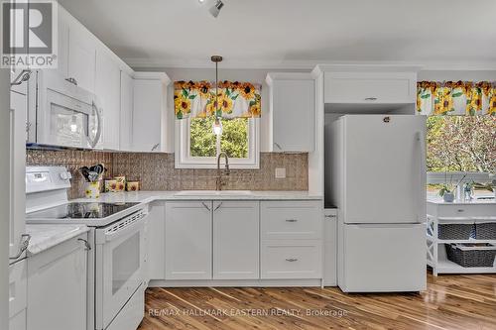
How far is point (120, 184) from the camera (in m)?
3.44
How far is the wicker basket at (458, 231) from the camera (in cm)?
349.0
